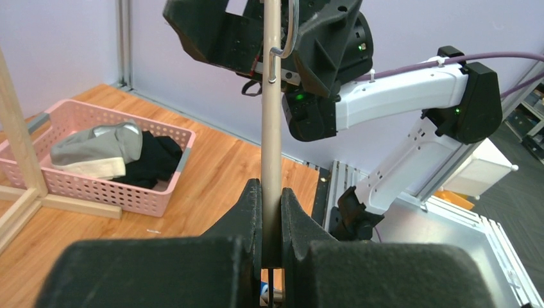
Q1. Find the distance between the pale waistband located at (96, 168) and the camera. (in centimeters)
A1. 51.0 centimeters

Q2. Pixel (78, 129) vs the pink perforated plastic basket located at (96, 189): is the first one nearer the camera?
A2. No

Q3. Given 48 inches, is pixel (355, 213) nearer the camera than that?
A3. Yes

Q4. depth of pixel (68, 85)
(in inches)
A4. 28.0 inches

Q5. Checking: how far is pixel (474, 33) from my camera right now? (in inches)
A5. 23.8 inches

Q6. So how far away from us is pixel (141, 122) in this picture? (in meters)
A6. 0.635 meters

